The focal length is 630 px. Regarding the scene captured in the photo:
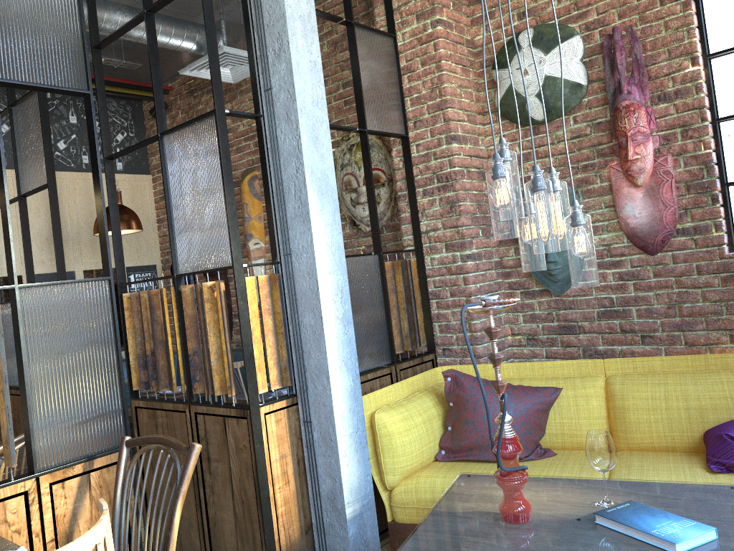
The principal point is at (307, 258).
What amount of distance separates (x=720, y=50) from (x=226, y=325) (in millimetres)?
2667

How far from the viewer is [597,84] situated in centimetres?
329

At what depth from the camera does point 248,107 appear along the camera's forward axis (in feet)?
16.9

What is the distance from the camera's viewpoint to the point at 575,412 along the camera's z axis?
299cm

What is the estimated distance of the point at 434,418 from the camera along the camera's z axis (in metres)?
3.09

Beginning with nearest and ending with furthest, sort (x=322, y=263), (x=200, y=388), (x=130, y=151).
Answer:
(x=322, y=263) < (x=200, y=388) < (x=130, y=151)

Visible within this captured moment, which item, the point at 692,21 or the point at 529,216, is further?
the point at 692,21

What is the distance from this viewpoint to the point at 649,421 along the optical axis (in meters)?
2.84

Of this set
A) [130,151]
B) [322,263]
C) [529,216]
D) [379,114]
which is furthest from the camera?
[379,114]

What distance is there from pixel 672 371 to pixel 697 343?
0.77ft

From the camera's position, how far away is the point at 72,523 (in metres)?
2.04

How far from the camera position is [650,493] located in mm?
2050

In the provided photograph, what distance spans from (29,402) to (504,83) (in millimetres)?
2870

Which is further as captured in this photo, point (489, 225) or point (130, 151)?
point (489, 225)

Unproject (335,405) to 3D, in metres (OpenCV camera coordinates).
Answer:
(0.12, 0.62, 2.66)

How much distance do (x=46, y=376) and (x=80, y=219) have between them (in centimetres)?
383

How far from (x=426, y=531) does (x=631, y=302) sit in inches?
75.3

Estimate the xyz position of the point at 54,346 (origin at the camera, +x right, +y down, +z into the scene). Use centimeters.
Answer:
(-83, 29, 207)

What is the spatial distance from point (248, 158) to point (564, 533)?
3.94 meters

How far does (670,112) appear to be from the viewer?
3.06m

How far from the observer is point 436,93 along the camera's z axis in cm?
354

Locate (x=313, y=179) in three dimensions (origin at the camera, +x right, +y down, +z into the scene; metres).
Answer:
(0.03, -0.34, 2.71)

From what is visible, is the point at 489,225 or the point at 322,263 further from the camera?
the point at 489,225
